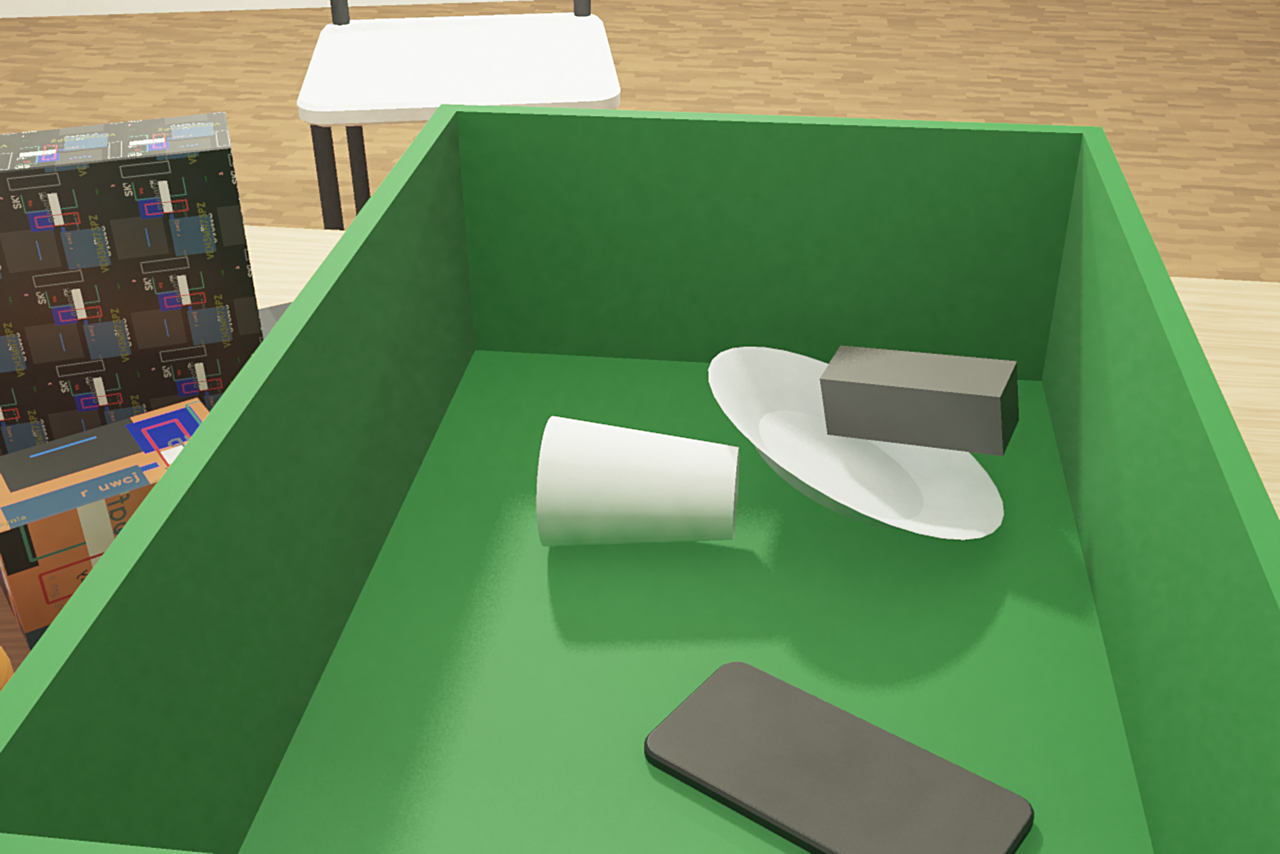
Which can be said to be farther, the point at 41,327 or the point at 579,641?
the point at 41,327

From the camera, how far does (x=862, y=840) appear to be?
0.569m

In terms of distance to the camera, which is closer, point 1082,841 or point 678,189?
point 1082,841

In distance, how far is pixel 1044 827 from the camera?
23.01 inches

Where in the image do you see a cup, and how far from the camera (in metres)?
(632,487), 0.711 metres

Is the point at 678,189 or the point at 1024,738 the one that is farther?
the point at 678,189

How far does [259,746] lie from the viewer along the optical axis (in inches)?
23.32

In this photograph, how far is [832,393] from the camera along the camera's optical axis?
78.1cm

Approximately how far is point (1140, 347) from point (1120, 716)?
0.559ft

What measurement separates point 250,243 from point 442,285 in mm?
322

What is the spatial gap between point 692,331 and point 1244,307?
406 mm

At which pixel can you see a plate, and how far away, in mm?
[847,465], 775 mm

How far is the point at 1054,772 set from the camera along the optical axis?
61.1cm

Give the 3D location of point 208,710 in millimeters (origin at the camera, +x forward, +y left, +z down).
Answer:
(537, 166, 109)

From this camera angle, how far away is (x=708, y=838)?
58.1cm

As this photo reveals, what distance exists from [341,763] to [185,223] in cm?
30.4

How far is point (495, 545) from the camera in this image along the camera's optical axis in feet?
2.478

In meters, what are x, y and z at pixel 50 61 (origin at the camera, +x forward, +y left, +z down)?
(3.566, 1.508, -0.935)

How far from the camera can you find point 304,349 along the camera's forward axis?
618mm
